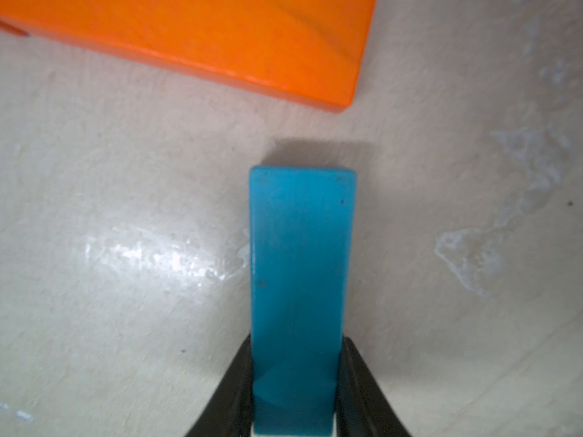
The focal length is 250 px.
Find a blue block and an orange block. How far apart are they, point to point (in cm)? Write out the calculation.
Blue block: at (294, 336), depth ≈ 8.1 cm
Orange block: at (282, 48), depth ≈ 6.2 cm
Difference across the image ≈ 7.6 cm
Depth difference = 8.1 - 6.2 = 1.9 cm
Straight-line distance = sqrt(difference across the image^2 + depth difference^2) = sqrt(7.6^2 + 1.9^2) = 7.8 cm
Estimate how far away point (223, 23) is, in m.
0.060
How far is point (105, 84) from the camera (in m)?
0.074
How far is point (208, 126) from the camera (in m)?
0.078
